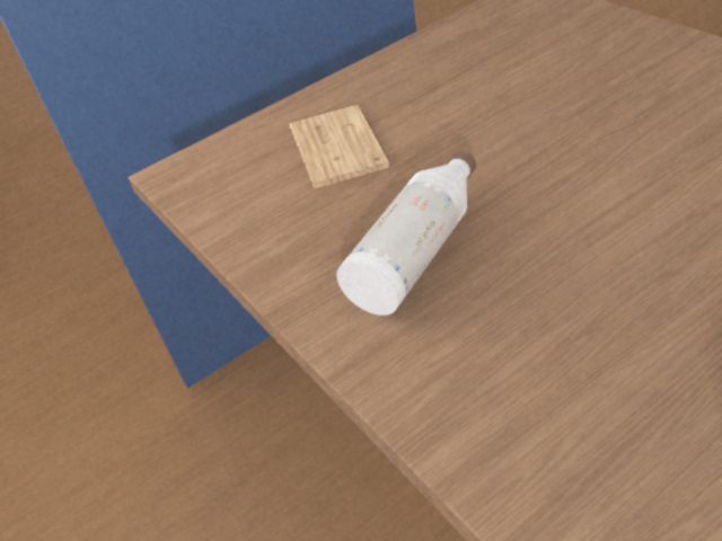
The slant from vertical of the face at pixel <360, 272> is 0°.
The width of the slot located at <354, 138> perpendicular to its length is 0.020 metres.
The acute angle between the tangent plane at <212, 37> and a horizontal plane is 90°.
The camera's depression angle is 43°.
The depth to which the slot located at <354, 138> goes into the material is 0.003 metres.
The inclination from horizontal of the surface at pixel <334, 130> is 0°.
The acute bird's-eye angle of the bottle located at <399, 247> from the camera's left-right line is 59°.
